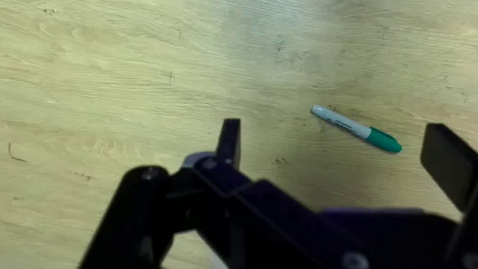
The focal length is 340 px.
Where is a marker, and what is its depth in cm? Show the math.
Location: (377, 137)
Edges: (313, 105), (400, 149)
Apparent size = sqrt((400 - 313)**2 + (149 - 105)**2) = 97 px
Real size ~ 14.1 cm
Distance from the camera = focal length * real size / apparent size = 340 * 14.1 / 97 = 49.4 cm
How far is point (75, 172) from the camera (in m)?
0.548
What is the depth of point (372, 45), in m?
0.467
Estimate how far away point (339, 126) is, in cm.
48.8
